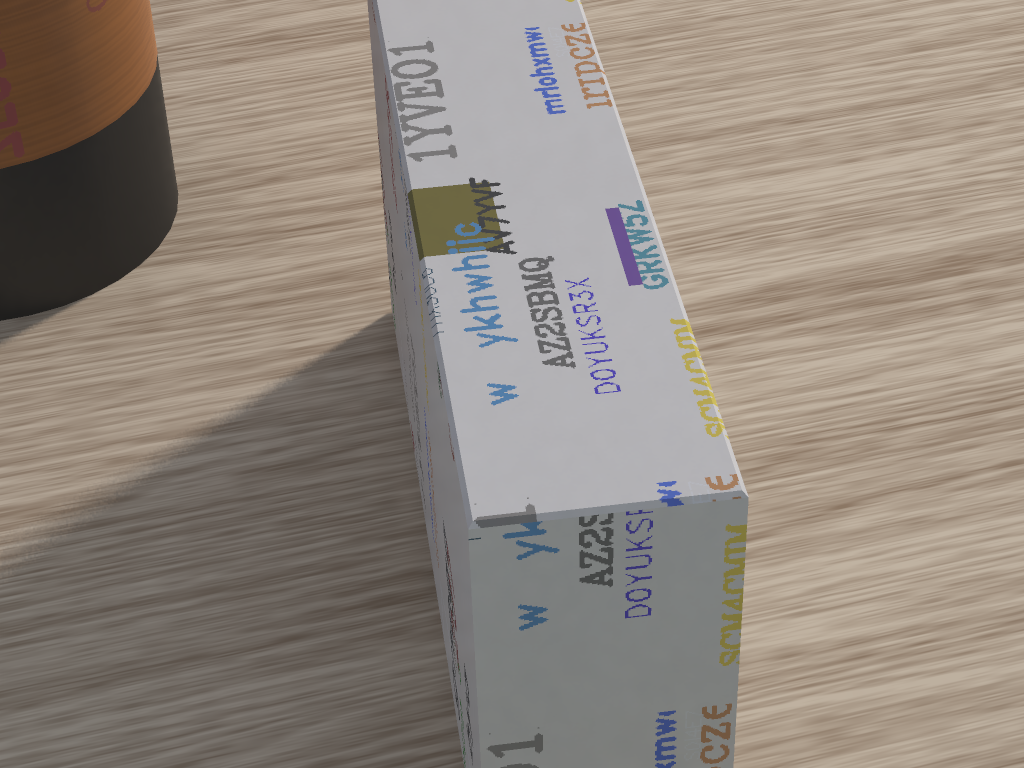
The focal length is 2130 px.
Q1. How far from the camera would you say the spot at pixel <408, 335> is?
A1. Depth: 41.5 centimeters.

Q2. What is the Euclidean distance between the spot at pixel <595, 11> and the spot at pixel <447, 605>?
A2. Estimated: 26.2 centimeters.

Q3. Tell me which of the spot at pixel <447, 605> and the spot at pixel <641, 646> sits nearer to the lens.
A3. The closer one is the spot at pixel <641, 646>.

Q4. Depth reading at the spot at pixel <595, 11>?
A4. I'd estimate 59.3 centimeters.

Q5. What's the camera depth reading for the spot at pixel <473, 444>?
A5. Around 30.8 centimeters.

